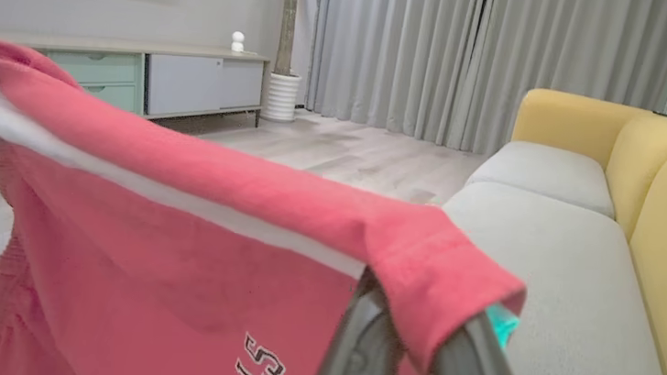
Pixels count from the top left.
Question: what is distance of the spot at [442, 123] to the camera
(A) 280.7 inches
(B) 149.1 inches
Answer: (B) 149.1 inches

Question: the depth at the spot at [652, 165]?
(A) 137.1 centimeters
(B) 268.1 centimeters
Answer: (A) 137.1 centimeters

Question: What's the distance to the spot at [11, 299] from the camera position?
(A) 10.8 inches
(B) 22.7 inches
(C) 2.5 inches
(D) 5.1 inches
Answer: (A) 10.8 inches

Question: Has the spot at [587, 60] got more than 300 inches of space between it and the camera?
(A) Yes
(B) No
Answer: (B) No

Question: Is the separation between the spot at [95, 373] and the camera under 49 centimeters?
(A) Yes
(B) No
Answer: (A) Yes

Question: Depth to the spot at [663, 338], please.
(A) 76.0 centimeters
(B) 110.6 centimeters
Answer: (A) 76.0 centimeters

